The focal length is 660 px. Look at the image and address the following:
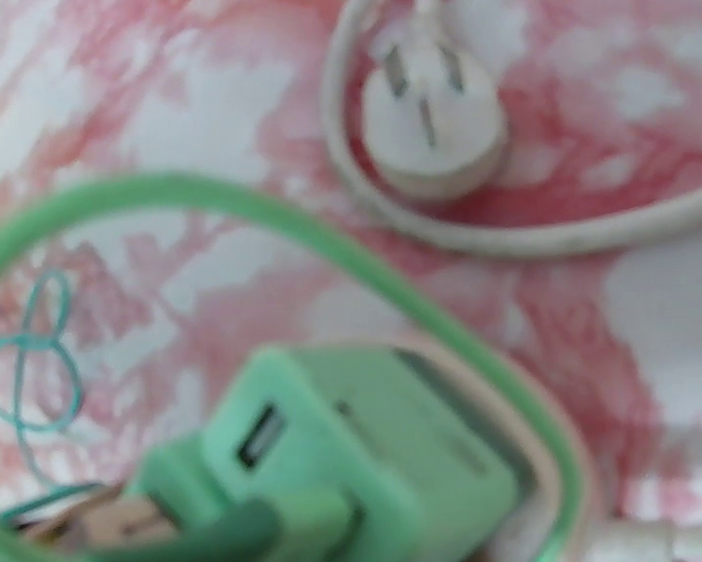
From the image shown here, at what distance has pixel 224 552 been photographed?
7.6cm

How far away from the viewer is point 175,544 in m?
0.075

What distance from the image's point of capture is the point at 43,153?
30.9cm

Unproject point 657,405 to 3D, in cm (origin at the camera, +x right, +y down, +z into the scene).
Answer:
(7.0, 2.8, 13.4)

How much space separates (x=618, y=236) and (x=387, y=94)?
6.4 cm

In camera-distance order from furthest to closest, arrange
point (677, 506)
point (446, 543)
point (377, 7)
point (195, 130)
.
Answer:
1. point (195, 130)
2. point (377, 7)
3. point (677, 506)
4. point (446, 543)

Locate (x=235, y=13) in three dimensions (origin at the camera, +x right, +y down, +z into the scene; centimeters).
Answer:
(-4.3, -10.0, 22.6)

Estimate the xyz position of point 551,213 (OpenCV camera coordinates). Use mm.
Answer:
(49, -17, 153)

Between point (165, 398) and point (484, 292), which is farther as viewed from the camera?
point (165, 398)

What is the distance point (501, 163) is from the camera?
0.161 metres

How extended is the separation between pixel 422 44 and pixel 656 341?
0.090 meters

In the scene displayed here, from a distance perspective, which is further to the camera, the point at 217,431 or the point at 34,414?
the point at 34,414

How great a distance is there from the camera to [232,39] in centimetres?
22.6

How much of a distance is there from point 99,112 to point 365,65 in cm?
14.9

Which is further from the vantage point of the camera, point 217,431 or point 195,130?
point 195,130

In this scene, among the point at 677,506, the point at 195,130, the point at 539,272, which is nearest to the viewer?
the point at 677,506

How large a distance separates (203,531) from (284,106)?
0.513 feet

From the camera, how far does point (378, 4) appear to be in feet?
0.617

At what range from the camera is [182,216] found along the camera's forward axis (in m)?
0.234

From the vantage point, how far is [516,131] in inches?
6.29

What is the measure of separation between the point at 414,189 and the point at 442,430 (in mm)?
72

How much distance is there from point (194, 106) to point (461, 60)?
0.122 m

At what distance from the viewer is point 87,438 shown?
0.877ft
